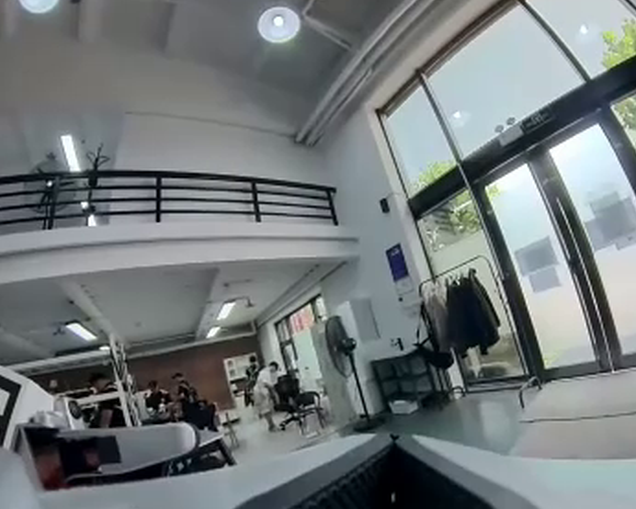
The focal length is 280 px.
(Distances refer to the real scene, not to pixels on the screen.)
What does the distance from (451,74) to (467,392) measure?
4.163 meters

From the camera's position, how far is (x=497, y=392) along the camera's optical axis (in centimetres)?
238.3

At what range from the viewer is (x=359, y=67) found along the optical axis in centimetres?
377.9

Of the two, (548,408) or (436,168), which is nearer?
(548,408)

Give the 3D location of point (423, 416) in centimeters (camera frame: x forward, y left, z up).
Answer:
(260.5, -110.8, -180.5)

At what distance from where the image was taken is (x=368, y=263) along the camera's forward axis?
13.423 feet

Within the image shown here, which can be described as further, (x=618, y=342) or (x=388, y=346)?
(x=388, y=346)

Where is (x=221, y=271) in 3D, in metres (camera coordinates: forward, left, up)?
(4.048, 1.371, -0.213)

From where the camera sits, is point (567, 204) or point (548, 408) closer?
point (548, 408)

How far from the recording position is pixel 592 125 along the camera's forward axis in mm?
1731

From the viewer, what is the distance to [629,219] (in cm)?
146.8

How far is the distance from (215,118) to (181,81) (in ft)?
3.029

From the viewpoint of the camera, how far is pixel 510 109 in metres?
2.482

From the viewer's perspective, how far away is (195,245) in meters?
3.228

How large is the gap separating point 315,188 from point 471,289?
307.3 centimetres

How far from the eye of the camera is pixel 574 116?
1.839m

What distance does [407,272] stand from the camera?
11.221 feet

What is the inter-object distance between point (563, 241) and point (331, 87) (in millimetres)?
3783

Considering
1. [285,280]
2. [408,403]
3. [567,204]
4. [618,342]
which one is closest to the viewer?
[618,342]

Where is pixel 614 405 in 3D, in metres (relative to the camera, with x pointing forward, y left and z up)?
(1.033, -2.010, -1.011)

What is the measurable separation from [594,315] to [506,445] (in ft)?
5.064

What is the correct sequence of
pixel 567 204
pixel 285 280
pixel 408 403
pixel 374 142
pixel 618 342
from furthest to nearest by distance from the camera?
pixel 285 280, pixel 374 142, pixel 408 403, pixel 567 204, pixel 618 342

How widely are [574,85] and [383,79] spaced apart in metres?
2.591
